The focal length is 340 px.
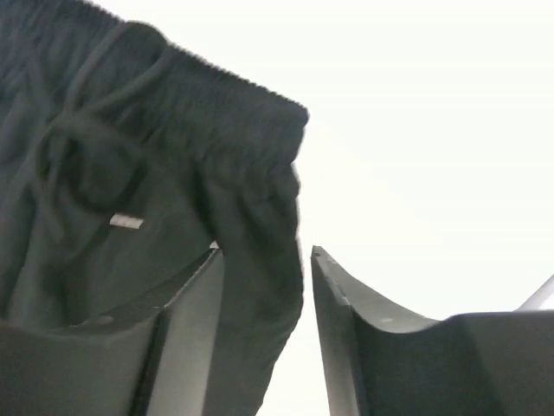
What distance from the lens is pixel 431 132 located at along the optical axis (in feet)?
0.54

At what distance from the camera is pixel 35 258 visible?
7.69 inches

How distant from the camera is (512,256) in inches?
7.10

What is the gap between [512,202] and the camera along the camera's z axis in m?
0.17

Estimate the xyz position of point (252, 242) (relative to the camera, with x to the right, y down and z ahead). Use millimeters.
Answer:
(-15, 18, 194)

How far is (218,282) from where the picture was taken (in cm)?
13.3

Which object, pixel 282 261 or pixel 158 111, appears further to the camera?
pixel 282 261

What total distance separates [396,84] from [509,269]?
0.12 m

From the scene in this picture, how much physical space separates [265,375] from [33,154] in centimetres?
20.0

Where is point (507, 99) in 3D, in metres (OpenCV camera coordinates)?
(0.103, -0.050, 0.153)

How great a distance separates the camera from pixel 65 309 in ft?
0.70

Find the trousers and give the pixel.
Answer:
(86, 173)

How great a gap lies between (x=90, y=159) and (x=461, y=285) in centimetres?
21.7

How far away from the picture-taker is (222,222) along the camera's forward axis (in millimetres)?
191

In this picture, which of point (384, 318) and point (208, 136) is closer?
point (384, 318)

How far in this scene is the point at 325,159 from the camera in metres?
0.18

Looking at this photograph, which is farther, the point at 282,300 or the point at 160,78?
the point at 282,300

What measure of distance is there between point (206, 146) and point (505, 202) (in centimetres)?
15.5
